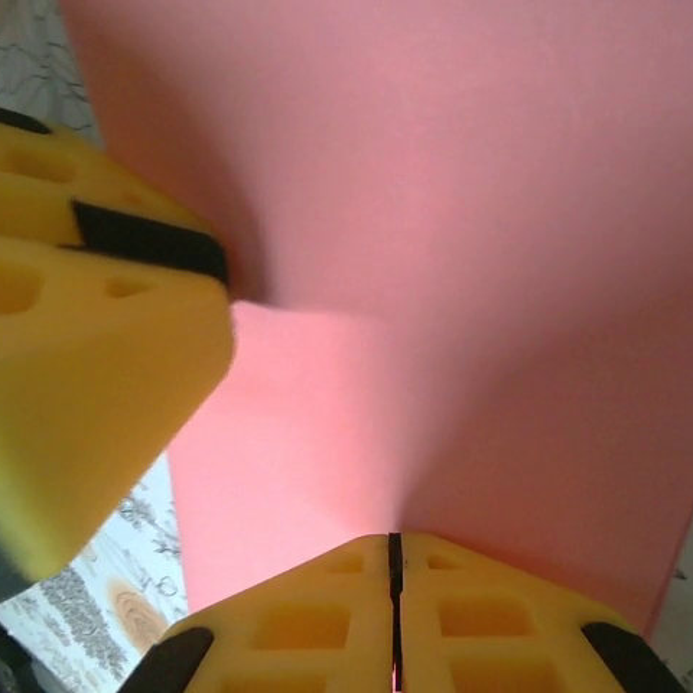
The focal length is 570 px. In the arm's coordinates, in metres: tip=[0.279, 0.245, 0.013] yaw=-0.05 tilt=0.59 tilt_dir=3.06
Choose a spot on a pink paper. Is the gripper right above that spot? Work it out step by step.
Pink paper: at (514, 215)
Going straight down, the gripper lands at: (405, 548)
Error right in the image ~ 0.015 m
Error up in the image ~ 0.058 m
Image right, in the arm's axes = (cos(yaw), sin(yaw)) = (cos(-0.05), sin(-0.05)) = (0.999, -0.050)
Image up, in the arm's axes = (-sin(yaw), cos(yaw)) = (0.050, 0.999)
Move = error right * image right + error up * image up = 0.015 * (0.999, -0.050) + 0.058 * (0.050, 0.999) = (0.018, 0.057) m
Target = tip + move = (0.279, 0.245) + (0.018, 0.057) = (0.297, 0.302) m
Distance to move = sqrt(0.018**2 + 0.057**2) = 0.060 m
Lined up (within 0.02 m)? 0.060 >= 0.02, so no
